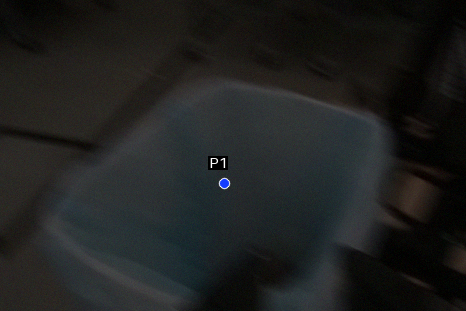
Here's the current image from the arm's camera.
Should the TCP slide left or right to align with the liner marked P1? Compared with the jaws, the liner marked P1 is off to the left.
